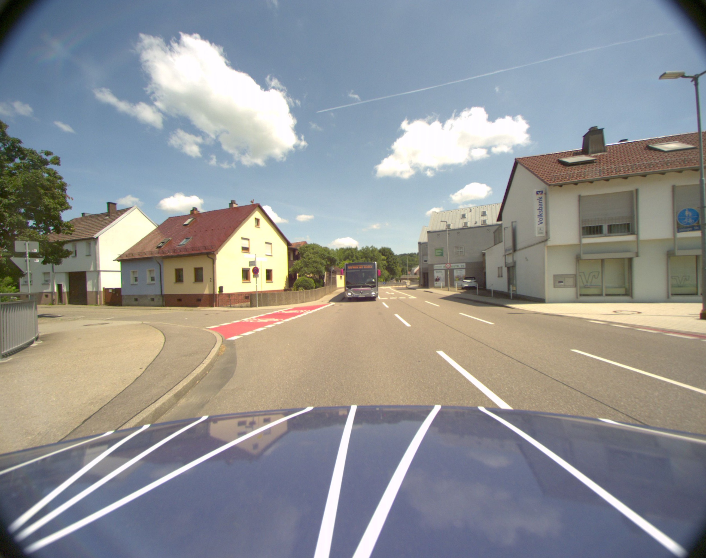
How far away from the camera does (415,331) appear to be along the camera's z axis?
806cm

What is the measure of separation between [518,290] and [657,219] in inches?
289

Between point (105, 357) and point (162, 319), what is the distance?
968 centimetres

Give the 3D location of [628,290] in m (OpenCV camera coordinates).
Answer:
(13.48, 0.41, 12.20)

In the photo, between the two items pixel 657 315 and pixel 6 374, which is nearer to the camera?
pixel 6 374

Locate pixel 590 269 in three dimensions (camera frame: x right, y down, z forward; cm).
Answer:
(1232, -63, 1291)

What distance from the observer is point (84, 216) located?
31790mm

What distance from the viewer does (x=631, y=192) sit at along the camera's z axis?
11.7 meters

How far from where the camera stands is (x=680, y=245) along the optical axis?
37.8ft

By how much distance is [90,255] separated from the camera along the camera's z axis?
25.5 meters

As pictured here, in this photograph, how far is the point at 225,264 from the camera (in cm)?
2016

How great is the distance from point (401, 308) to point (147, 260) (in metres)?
22.8

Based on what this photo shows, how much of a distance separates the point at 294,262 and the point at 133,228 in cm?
1749

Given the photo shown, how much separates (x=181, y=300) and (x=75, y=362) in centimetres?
1817

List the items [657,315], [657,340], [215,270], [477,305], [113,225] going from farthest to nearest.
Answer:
[113,225]
[215,270]
[477,305]
[657,315]
[657,340]

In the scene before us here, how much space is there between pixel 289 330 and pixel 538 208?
13.8 metres

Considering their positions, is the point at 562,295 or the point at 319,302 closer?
the point at 562,295

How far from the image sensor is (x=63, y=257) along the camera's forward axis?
14.6 m

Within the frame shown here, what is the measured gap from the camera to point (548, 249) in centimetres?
1299

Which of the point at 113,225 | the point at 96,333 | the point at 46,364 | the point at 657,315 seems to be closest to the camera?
the point at 46,364

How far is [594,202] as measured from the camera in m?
12.3

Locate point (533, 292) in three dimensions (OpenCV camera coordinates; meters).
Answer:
(10.68, 0.66, 14.79)

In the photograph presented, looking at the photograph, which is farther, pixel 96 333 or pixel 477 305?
pixel 477 305
